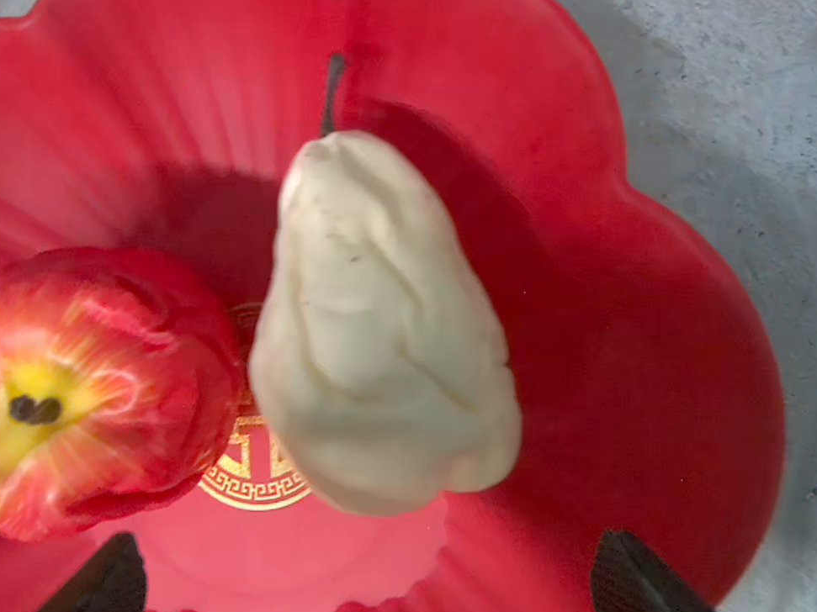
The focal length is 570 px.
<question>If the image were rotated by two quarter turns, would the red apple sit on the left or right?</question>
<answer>right</answer>
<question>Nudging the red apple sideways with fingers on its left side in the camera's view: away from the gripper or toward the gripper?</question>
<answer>toward the gripper</answer>
